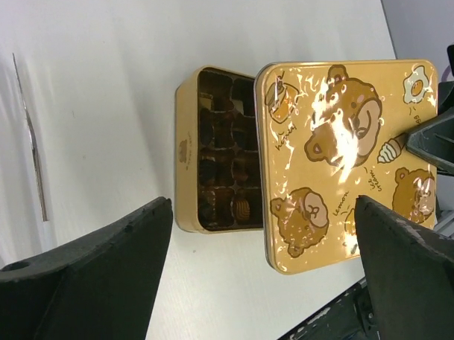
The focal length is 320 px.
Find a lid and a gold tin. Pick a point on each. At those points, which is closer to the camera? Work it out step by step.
Lid: pixel (339, 108), depth: about 27.1 cm
Gold tin: pixel (218, 178), depth: about 34.8 cm
Depths: 27.1 < 34.8
Closer to the camera: lid
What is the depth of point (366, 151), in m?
0.285
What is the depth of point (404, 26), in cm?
75.5
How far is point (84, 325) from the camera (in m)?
0.075
